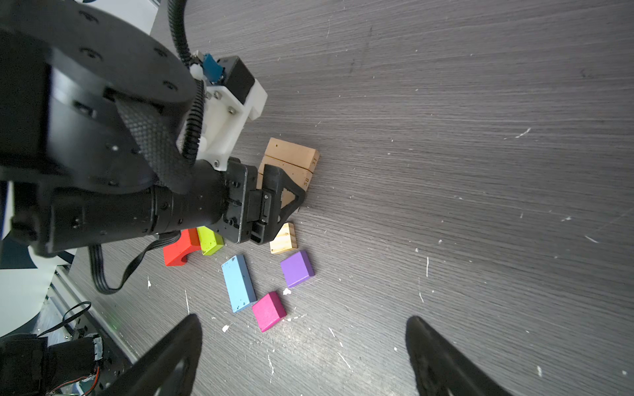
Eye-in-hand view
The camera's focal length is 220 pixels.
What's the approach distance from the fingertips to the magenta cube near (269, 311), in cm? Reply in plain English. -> Ignoring sideways offset, the magenta cube near (269, 311) is ahead of the fingertips along the gripper's pointing direction by 11.0 centimetres.
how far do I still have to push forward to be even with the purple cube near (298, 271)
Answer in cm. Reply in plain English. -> For the fingertips to be even with the purple cube near (298, 271), the arm must advance 12.3 centimetres.
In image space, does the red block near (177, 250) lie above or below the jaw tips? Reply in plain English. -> The red block near (177, 250) appears above the jaw tips in the photo.
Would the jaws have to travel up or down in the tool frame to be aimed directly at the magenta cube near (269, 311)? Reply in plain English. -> In the gripper's own frame, pointing straight at the magenta cube near (269, 311) requires the gripper to move down.
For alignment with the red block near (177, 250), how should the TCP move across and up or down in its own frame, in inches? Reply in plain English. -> Aligning the claw with the red block near (177, 250) in gripper coordinates takes 7.2 inches to the left and 4.8 inches down.
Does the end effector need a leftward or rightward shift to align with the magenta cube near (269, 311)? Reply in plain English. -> With the gripper as reference, the magenta cube near (269, 311) sits to the left.
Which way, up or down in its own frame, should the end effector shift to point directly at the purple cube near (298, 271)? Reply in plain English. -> In the gripper's frame, the vertical direction toward the purple cube near (298, 271) is down.
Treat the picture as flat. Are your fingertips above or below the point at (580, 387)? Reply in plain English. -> The fingertips appear above the point at (580, 387) in the picture.
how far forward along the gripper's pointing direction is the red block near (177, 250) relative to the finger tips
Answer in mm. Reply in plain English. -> Ignoring sideways offset, the red block near (177, 250) is ahead of the fingertips along the gripper's pointing direction by 199 millimetres.
